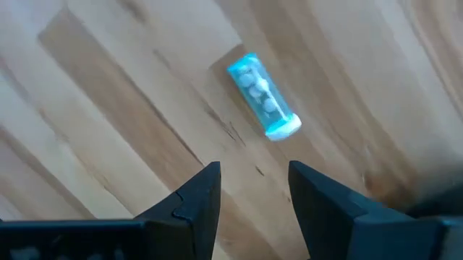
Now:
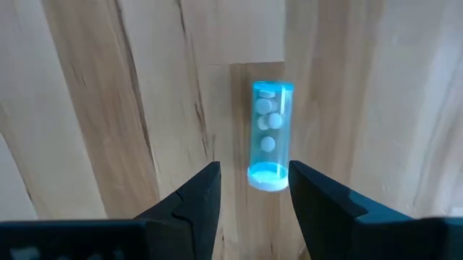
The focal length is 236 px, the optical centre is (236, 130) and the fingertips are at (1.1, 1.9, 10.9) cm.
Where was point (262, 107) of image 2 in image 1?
[245, 80]
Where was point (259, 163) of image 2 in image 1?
[271, 125]
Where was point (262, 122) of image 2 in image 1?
[253, 91]
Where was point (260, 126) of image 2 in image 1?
[253, 95]
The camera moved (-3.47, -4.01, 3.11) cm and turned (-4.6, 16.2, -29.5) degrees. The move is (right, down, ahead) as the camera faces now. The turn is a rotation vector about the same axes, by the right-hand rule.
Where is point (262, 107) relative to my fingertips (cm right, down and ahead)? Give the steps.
Same point in image 1: (245, 80)
Lens distortion: small
With the camera's turn undone = (245, 80) rotated by (4.6, -16.2, 29.5) degrees = (209, 54)
Shift in x = 209 - 262 = -53 px
Pixels from centre = 209 - 236 = -27 px
Depth = (focal length * move right - pixels from centre * move ahead) / shift = (236 * (-3.47) - (-27) * 3.11) / (-53) = (-818.92 - (-83.97)) / (-53) = -734.95 / (-53) = 13.9 cm
Right of the camera = (x - centre x) * depth / focal length = (262 - 236) * 13.9 / 236 = 1.5 cm
Down from the camera = (y - centre y) * depth / focal length = (107 - 130) * 13.9 / 236 = -1.4 cm
Offset = (right, down, depth) - fingertips = (1.5, -1.4, 13.9) - (1.1, 1.9, 10.9) = (0.4, -3.3, 3.0) cm
Between the fingers? no
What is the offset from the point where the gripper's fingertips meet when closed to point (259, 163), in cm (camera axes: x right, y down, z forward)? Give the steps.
Same point in image 1: (271, 125)
Lens distortion: small
With the camera's turn undone = (271, 125) rotated by (4.6, -16.2, 29.5) degrees = (209, 108)
Shift in y = 108 - 163 = -55 px
Pixels from centre = 108 - 130 = -22 px
Depth = (focal length * move down - pixels from centre * move ahead) / shift = (236 * (-4.01) - (-22) * 3.11) / (-55) = (-946.36 - (-68.42)) / (-55) = -877.94 / (-55) = 16.0 cm
Right of the camera = (x - centre x) * depth / focal length = (259 - 236) * 16.0 / 236 = 1.6 cm
Down from the camera = (y - centre y) * depth / focal length = (163 - 130) * 16.0 / 236 = 2.2 cm
Offset = (right, down, depth) - fingertips = (1.6, 2.2, 16.0) - (1.1, 1.9, 10.9) = (0.5, 0.3, 5.1) cm
Between the fingers? no
